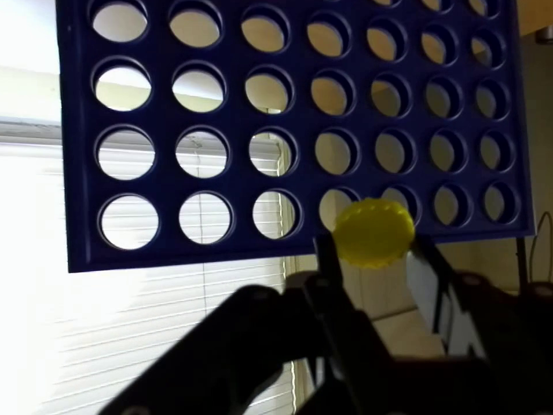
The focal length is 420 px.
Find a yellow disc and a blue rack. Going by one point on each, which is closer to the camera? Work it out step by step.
Yellow disc: pixel (374, 233), depth ≈ 16.4 cm
Blue rack: pixel (303, 120), depth ≈ 22.3 cm
Depths: 16.4 < 22.3
Closer to the camera: yellow disc
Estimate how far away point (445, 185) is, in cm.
24.9
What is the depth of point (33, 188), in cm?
59.2
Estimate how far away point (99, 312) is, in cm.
63.3
